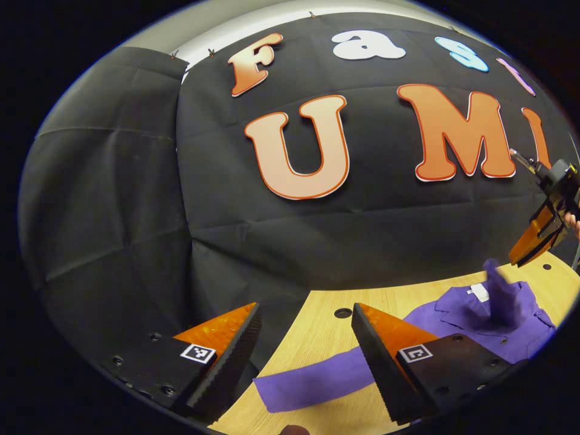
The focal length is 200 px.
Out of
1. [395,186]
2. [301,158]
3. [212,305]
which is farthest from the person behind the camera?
[212,305]

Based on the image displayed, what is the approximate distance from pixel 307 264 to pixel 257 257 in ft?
0.628

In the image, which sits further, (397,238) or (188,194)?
(188,194)

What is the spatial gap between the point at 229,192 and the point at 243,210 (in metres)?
0.090

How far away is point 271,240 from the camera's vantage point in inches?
26.51

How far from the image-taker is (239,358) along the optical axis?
0.084m

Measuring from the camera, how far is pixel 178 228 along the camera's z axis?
2.305ft

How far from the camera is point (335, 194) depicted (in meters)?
0.554

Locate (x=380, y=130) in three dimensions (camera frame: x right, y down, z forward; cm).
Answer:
(24.2, -27.3, 43.5)

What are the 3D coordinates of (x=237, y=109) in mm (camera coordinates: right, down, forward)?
(-207, -462, 606)

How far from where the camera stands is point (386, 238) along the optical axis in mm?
532

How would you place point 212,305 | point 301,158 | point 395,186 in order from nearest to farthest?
point 395,186
point 301,158
point 212,305

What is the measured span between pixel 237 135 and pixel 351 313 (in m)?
0.780

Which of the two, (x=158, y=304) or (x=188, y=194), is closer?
(x=158, y=304)

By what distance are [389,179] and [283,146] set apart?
1.104 ft

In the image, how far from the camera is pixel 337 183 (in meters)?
0.534

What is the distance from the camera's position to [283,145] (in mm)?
570

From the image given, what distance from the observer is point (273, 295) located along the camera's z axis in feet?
2.398

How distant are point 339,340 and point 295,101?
791 millimetres

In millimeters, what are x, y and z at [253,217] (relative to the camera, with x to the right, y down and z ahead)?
(-129, 1, 674)

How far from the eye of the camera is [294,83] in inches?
19.44

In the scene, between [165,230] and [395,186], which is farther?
[165,230]

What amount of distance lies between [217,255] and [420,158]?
2.697ft
